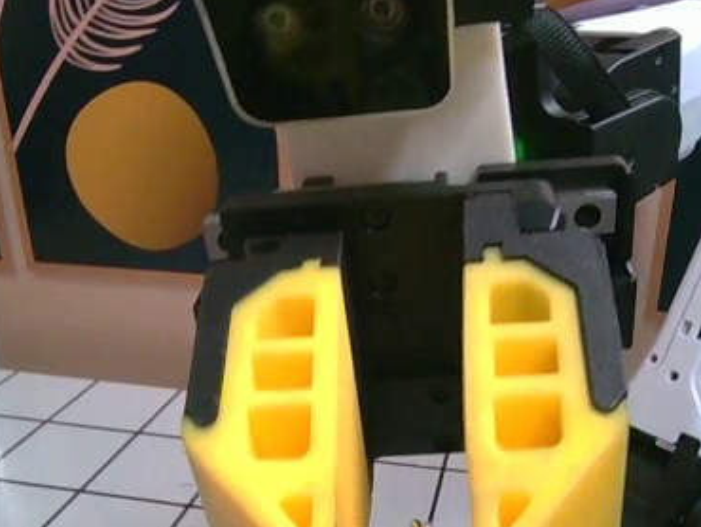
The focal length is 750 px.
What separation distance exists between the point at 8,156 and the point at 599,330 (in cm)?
86.7

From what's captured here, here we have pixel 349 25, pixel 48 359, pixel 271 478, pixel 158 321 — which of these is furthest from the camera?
pixel 48 359

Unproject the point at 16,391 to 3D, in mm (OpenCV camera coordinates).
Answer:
(-357, 138, 821)

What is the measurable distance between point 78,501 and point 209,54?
44.2 cm

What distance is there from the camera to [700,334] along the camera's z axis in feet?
1.364

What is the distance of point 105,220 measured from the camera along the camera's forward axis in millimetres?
865

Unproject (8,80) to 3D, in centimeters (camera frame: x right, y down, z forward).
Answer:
(-36.1, -19.2, 84.4)

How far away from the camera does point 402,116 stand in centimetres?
16.5

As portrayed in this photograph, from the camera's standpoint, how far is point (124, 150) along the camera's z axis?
834 mm

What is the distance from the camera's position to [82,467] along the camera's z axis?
67.8 centimetres

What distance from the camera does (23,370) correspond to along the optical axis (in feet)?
3.139

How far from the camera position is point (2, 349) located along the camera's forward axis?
95.6 cm

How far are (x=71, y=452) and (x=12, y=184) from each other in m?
0.338

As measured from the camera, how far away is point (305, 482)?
0.362 feet

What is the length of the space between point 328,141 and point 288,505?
0.086 metres

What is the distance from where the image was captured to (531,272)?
0.135 m

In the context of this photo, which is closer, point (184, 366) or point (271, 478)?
point (271, 478)

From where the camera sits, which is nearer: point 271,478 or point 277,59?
point 271,478

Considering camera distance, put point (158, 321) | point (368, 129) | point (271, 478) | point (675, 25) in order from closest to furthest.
point (271, 478) → point (368, 129) → point (675, 25) → point (158, 321)

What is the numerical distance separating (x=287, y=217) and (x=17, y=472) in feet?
2.017

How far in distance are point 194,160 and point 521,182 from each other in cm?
69.0

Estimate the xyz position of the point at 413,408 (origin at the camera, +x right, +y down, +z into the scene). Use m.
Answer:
(0.015, 0.034, 0.176)

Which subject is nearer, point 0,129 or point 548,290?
point 548,290
